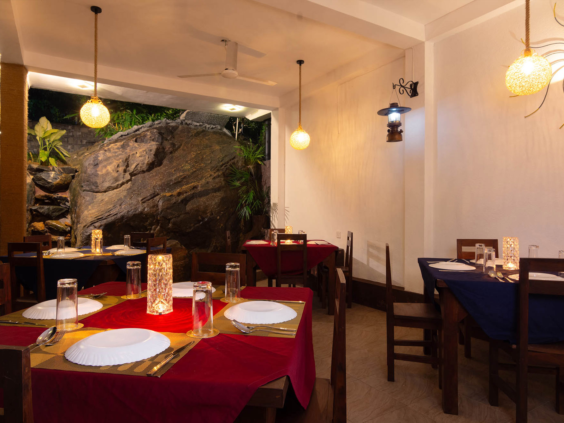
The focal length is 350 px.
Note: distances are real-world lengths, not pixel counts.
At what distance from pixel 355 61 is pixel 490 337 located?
161 inches

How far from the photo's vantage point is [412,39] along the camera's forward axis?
4.07 m

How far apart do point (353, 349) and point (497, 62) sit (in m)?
3.11

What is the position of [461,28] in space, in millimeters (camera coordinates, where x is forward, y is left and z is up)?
(3840, -1906, 1951)

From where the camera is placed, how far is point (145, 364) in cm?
99

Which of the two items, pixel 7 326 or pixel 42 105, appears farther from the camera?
pixel 42 105

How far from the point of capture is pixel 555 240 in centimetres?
313

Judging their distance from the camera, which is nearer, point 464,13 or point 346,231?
point 464,13

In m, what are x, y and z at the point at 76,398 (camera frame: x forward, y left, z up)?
(0.92, 0.55, -0.50)

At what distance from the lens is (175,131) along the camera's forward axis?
22.8 ft

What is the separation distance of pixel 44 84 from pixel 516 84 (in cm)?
703

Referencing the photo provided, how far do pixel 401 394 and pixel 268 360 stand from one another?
185 cm

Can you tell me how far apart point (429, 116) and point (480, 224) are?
1335mm

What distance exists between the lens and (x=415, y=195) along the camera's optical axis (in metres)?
4.16

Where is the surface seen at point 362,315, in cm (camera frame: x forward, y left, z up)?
(431, -97, -126)

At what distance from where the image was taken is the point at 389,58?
4.62 m

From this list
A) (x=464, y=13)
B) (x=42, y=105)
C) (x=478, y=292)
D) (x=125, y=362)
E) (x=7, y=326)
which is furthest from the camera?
(x=42, y=105)

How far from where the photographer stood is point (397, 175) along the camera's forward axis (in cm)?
460

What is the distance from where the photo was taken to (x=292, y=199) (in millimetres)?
6542

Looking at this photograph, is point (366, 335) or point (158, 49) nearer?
point (366, 335)

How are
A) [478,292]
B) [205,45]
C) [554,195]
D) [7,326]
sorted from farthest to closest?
[205,45]
[554,195]
[478,292]
[7,326]

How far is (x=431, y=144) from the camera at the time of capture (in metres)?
4.11

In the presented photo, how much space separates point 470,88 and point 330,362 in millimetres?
3110
